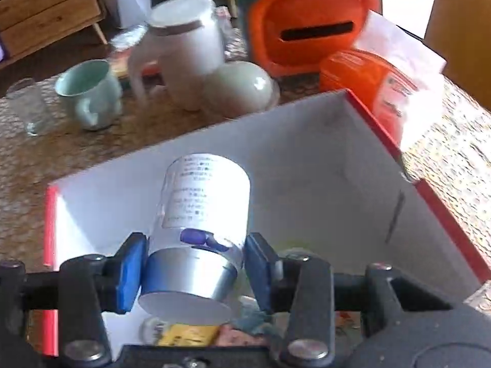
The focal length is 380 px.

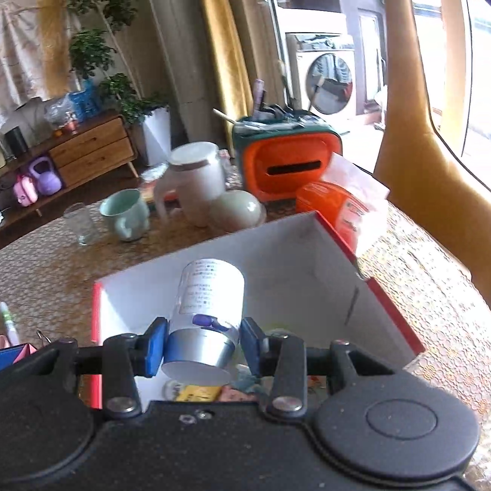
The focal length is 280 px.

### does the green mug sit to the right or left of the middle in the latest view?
Left.

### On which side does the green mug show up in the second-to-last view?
Left.

